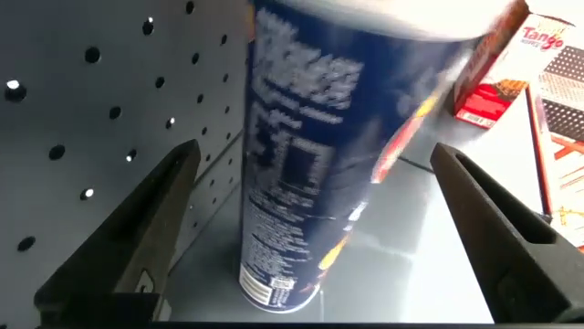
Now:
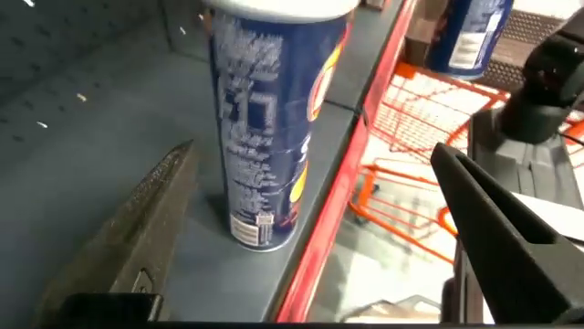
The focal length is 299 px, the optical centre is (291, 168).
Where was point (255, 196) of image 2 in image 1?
moved
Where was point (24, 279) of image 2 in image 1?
out of view
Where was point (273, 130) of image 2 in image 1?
moved
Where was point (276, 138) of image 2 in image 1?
moved
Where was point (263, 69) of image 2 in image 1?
moved
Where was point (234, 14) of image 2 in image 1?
moved
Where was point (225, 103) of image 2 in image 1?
moved
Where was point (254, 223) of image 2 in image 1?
moved
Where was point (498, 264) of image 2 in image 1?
on the gripper
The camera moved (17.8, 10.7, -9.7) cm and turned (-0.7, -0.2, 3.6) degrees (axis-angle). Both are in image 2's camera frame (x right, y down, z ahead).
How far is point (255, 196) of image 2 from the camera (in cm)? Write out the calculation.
In image 1: it moved, so can't triangulate
Estimated depth ≈ 18.7 cm
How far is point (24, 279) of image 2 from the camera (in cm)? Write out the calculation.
In image 1: out of view, so can't triangulate
Estimated depth ≈ 21.8 cm
